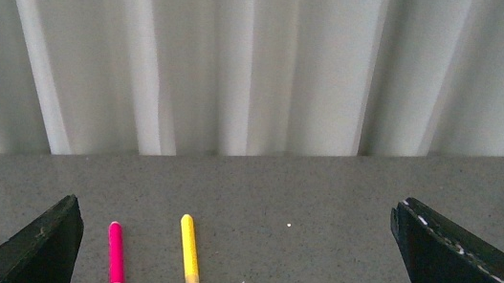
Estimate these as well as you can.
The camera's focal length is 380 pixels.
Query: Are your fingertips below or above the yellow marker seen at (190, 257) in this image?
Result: The fingertips appear above the yellow marker seen at (190, 257) in the image.
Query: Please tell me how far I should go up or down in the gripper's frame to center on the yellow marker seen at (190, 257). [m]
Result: The up/down move of the end effector in its own frame that lines it up with the yellow marker seen at (190, 257) is 0.290 m down.
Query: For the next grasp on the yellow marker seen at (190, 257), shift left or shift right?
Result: The side of the gripper that the yellow marker seen at (190, 257) is on is the left.
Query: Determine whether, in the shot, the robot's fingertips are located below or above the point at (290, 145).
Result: The robot's fingertips appear below the point at (290, 145) in the shot.
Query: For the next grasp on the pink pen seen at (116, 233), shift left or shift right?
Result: The side of the gripper that the pink pen seen at (116, 233) is on is the left.
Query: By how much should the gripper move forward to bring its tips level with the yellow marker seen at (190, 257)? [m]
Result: Moving straight along its axis, the tool tip reaches the level of the yellow marker seen at (190, 257) after 0.231 m.
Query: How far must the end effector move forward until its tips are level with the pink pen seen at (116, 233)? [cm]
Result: Only counting the approach direction, the pink pen seen at (116, 233) is forward of the fingertip plane by 26.9 cm.
